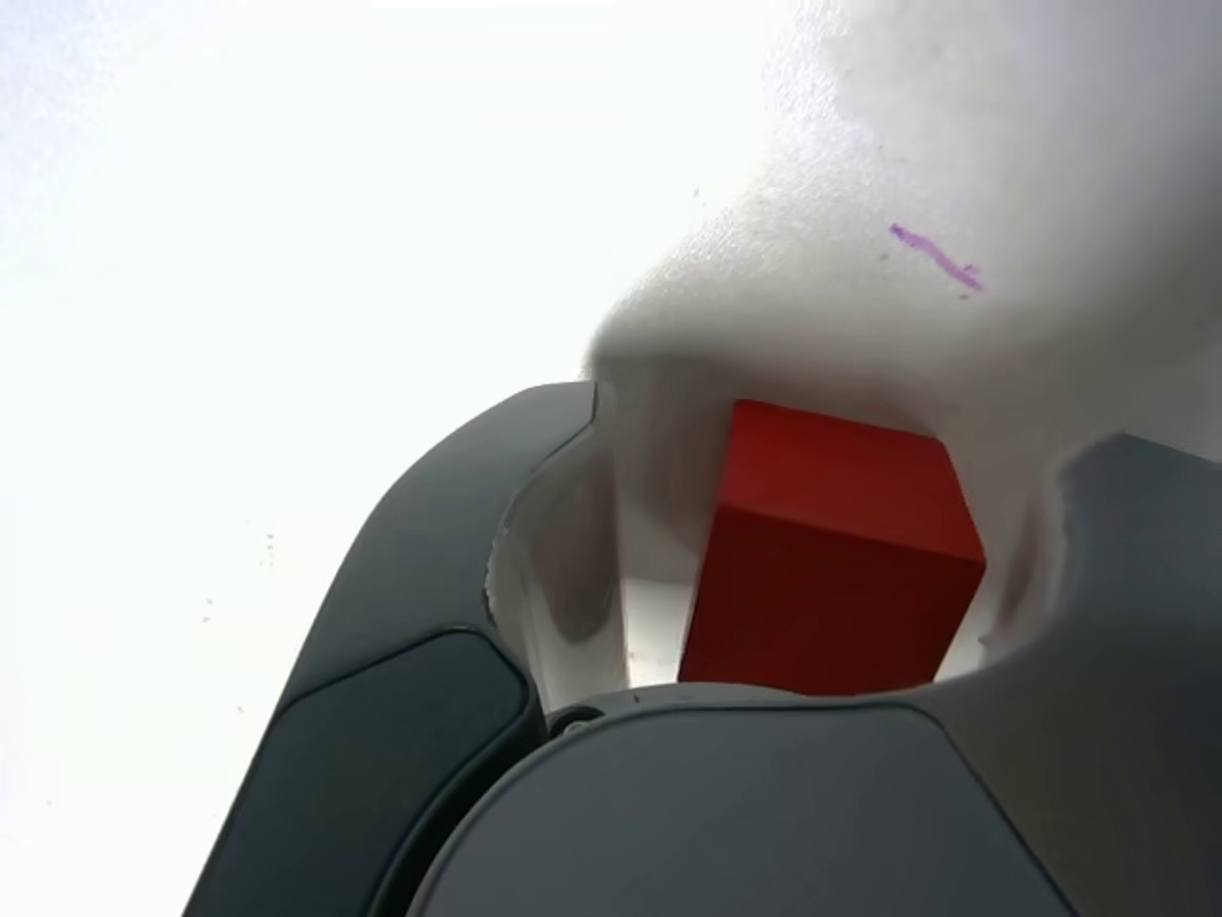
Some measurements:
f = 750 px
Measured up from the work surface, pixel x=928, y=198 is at 0.0 cm.
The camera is 13.5 cm above the work surface.
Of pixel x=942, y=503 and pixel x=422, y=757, pixel x=422, y=757 is higher.
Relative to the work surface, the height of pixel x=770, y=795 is 9.7 cm.
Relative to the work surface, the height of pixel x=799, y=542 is 3.7 cm.
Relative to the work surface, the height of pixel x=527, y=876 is 10.6 cm.
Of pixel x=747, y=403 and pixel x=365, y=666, pixel x=747, y=403 is lower.
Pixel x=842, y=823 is 9.8 cm above the work surface.
